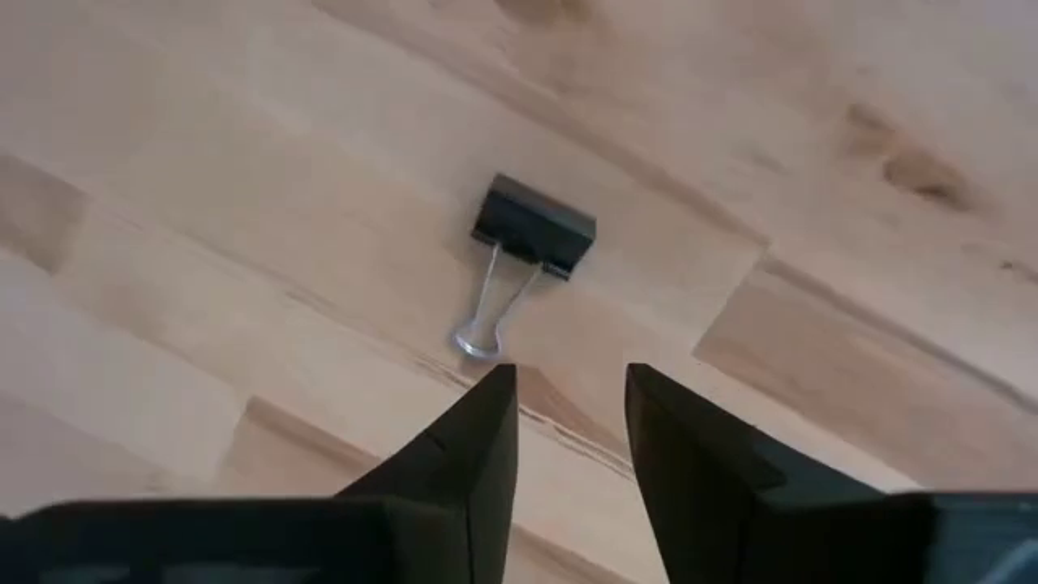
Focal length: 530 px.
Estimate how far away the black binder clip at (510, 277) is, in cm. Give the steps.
Actual size ≈ 5.4 cm
Endpoints: (473, 355), (549, 199)
Apparent size = √((549 - 473)² + (355 - 199)²) = 174 px
Distance from the camera = focal length × actual size / apparent size = 530 × 5.4 / 174 = 16.4 cm
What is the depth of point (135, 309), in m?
0.161
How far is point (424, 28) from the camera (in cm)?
13.7
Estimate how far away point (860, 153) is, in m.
0.146
